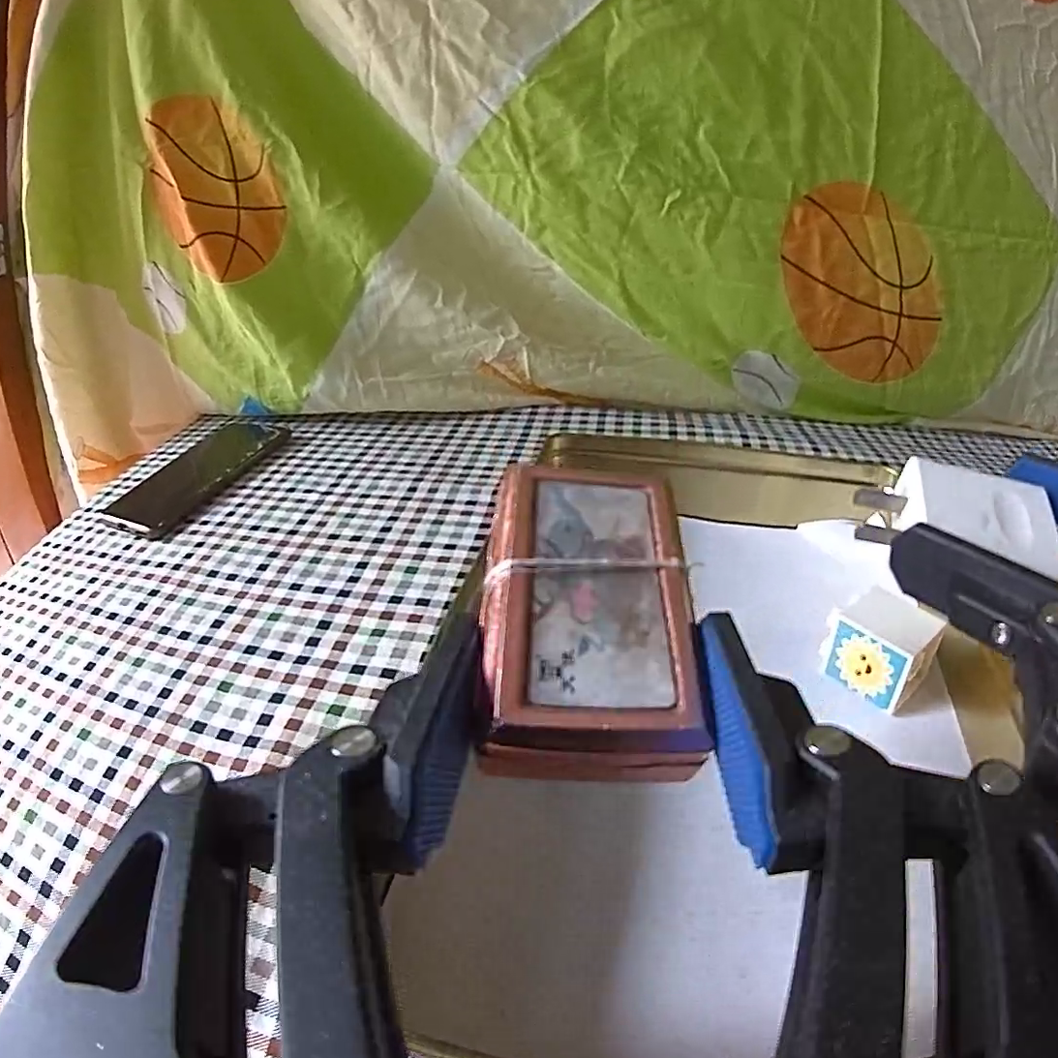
From the basketball-print sheet at (802, 116), how far is the brown box at (588, 649) (centimeters)?
Answer:
40.5
Check whether the width of the brown box at (588, 649) is under 2.2 cm. Yes or no?
Answer:
no
So how far away from us is the brown box at (588, 649) in this picture (centimeters)?
Answer:
10.5
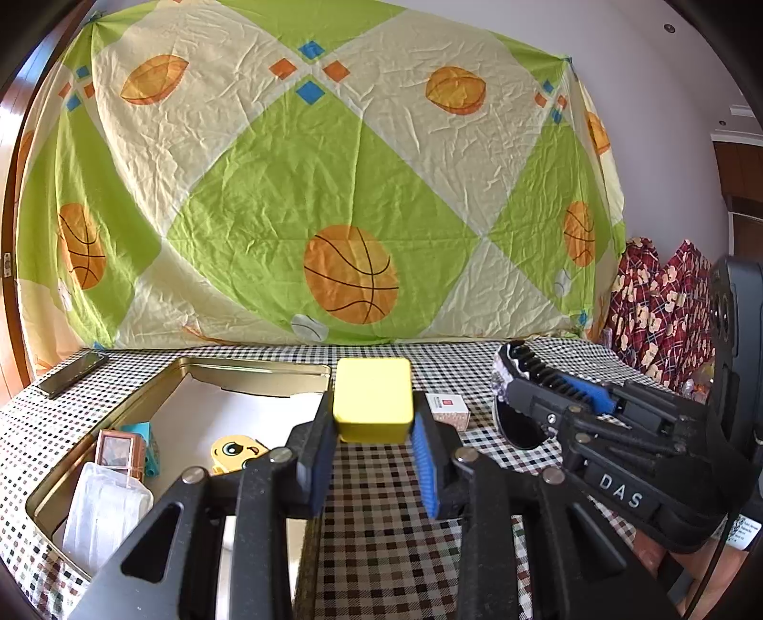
Check whether the width of the yellow block at (372, 388) is under 4.3 cm. Yes or no?
Answer:
yes
So how far away from us is the yellow block at (372, 388) in this picture (centimeters)?
Answer:
10.8
